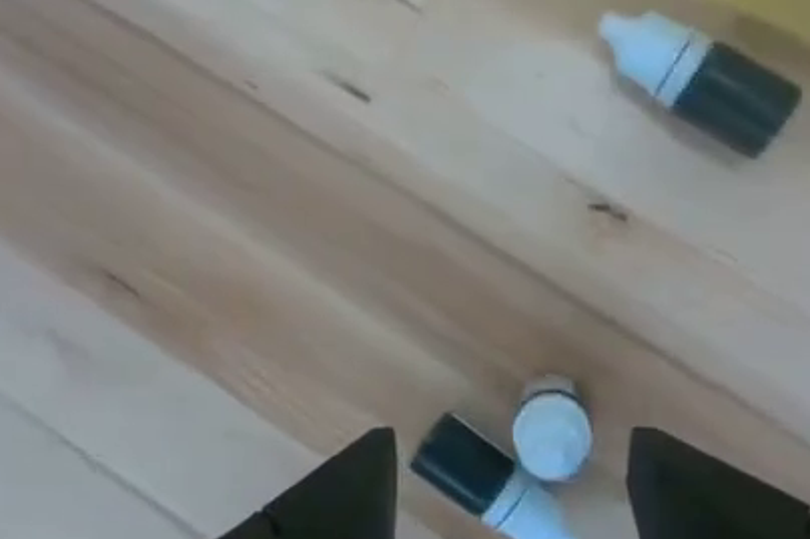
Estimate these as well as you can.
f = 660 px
Operator: What's the distance to the small bottle @ 718,89 from the camera position? Reply in plain English.
Robot: The small bottle @ 718,89 appears at a camera distance of 5.8 in.
Operator: Tell me how long the small bottle @ 718,89 is, end to end. Reply in plain English.
Robot: At its longest, the small bottle @ 718,89 measures roughly 1.9 in.
